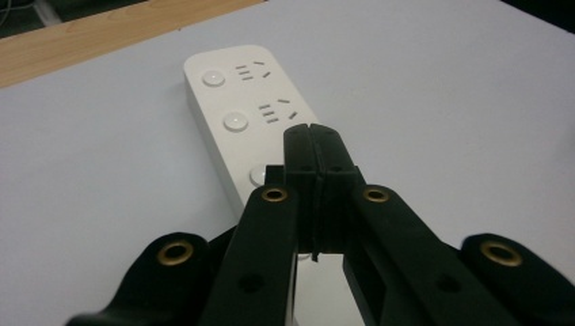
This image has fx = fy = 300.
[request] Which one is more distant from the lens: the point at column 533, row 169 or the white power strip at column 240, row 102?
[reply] point at column 533, row 169
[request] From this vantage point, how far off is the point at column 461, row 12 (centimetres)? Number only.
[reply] 37
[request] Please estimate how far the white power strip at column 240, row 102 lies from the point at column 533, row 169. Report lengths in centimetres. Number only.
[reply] 24
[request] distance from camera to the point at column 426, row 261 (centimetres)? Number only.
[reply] 6
